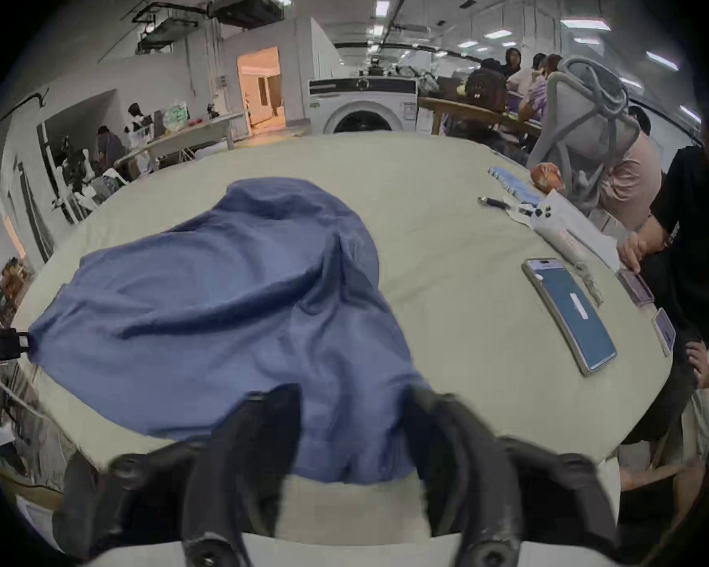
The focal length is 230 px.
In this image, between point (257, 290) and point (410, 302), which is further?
point (410, 302)

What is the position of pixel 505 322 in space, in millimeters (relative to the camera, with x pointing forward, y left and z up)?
(179, -140, -35)

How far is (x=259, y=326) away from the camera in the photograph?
0.529 ft

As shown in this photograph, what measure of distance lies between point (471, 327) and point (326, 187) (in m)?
0.314

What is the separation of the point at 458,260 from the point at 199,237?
0.320 metres

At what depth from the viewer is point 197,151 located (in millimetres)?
2809

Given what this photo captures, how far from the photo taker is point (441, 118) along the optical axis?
1006mm

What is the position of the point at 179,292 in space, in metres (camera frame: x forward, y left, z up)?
(0.195, 0.185, -0.009)

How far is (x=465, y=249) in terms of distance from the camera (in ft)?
0.814

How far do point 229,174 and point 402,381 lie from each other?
2.071 ft

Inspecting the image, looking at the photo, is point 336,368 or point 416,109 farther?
point 416,109

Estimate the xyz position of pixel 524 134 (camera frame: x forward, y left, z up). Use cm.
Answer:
(87.8, -97.8, 86.2)

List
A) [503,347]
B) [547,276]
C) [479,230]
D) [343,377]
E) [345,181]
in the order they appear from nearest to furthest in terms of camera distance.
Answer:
[343,377] < [503,347] < [547,276] < [479,230] < [345,181]

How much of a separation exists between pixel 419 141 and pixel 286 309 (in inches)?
31.90

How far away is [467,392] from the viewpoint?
0.141 meters

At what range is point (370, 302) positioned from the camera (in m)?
0.162

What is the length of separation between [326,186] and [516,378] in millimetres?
381

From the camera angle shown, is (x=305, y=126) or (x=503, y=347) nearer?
(x=503, y=347)

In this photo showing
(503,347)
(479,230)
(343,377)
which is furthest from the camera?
(479,230)

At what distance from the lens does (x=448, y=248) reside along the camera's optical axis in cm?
25.0

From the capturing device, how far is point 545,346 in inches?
6.24

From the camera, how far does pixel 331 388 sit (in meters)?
0.125

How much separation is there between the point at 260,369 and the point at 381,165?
46.9 cm
